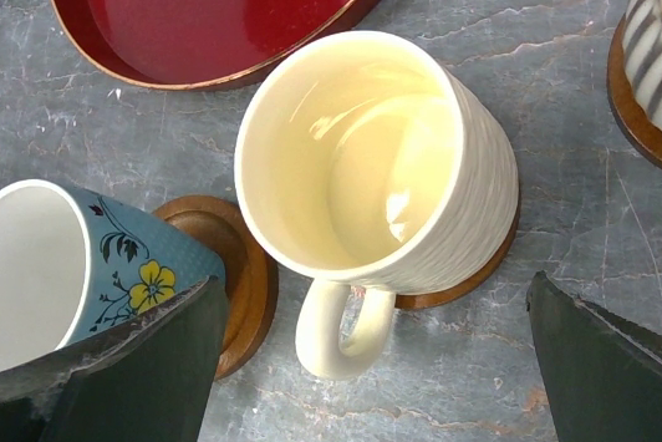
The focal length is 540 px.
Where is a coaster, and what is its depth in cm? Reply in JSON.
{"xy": [207, 217], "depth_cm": 31.4}
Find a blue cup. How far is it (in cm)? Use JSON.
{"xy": [71, 260], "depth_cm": 26.2}
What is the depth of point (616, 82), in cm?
24.5
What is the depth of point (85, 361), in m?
0.087
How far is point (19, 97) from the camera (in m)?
0.405
